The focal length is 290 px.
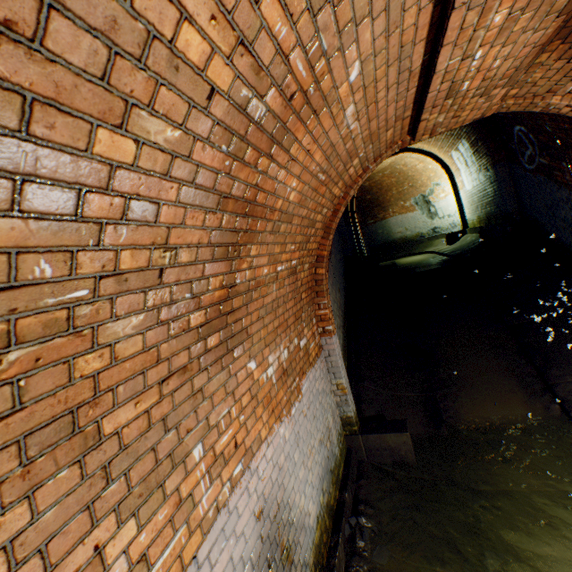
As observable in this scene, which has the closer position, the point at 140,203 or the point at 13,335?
the point at 13,335

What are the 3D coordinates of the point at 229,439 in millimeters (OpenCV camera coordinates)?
(-374, 1010, 1885)

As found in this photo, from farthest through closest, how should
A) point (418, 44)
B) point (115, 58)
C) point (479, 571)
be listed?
point (479, 571), point (418, 44), point (115, 58)

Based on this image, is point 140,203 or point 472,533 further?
point 472,533

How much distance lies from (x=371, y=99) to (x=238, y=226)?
152cm

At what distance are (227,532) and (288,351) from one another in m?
1.62

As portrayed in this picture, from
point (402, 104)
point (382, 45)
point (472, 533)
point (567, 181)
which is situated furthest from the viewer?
point (567, 181)

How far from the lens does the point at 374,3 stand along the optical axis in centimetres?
137

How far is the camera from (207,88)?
1.03 meters

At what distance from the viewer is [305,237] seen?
3309 millimetres

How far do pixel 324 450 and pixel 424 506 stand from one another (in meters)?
1.58

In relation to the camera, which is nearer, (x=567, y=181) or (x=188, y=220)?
(x=188, y=220)

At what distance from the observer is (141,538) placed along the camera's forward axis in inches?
47.9

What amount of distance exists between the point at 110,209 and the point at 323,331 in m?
3.71

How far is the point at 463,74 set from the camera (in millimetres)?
2256

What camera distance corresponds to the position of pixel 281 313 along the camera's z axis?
9.83ft

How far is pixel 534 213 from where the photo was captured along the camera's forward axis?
6684 mm

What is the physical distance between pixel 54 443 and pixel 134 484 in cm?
45

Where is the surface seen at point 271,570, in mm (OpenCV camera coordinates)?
(-105, 2020, 2029)

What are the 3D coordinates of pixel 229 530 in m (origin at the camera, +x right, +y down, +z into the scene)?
(-0.34, 1.48, 1.73)

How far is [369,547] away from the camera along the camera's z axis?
126 inches

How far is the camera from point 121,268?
106 centimetres

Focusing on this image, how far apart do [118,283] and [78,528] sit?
862 millimetres
